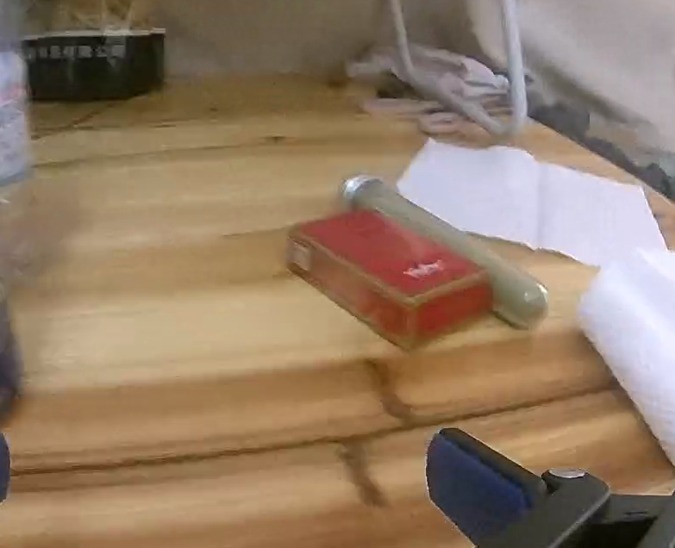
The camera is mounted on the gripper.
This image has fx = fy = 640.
Could you tell me how far apart the pale tube @ (459,241) and the red box @ (390,278) really are (meters)? Leave out the unit.
=> 0.057
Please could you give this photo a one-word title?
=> Tabletop
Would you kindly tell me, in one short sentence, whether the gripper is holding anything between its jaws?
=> No, the gripper does not appear to be holding anything.
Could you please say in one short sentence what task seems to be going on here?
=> A gripper seems to be approaching or moving over items on a wooden surface, perhaps to pick one up.
how far away is the point at (437,526) from the camera in this shot
(Unit: meters) Leave out the unit.
=> 0.191
